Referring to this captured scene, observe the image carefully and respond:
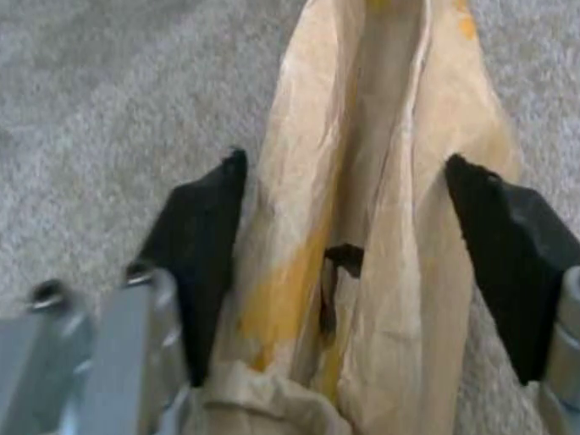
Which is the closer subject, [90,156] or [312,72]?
[312,72]

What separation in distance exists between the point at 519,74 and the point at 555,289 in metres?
0.15

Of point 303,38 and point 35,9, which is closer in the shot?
point 303,38

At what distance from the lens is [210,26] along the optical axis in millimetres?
220

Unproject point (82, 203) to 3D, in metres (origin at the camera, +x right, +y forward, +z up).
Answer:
(-0.086, 0.177, 0.005)

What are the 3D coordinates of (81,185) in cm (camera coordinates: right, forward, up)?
(-8.8, 18.0, 1.0)

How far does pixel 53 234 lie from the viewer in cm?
17.1

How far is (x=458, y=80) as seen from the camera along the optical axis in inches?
5.38

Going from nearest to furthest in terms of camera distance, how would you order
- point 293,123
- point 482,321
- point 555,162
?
point 293,123
point 482,321
point 555,162

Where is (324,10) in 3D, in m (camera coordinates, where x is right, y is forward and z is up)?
(0.011, 0.127, 0.049)

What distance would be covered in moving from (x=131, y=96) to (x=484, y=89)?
0.16 metres

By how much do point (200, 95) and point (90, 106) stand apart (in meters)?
0.05

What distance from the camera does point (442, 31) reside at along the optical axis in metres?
0.14

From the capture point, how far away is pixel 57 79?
206mm

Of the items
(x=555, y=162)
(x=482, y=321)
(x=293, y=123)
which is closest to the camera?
(x=293, y=123)

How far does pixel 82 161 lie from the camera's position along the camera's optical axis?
0.19 metres

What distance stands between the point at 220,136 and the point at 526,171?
0.14m

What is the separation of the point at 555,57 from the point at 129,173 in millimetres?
218

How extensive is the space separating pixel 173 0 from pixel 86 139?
8.0cm

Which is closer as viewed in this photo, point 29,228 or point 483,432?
point 483,432

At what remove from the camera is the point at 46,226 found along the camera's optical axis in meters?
0.17

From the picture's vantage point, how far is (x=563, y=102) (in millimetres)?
194

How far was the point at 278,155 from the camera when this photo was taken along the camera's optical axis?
116 millimetres
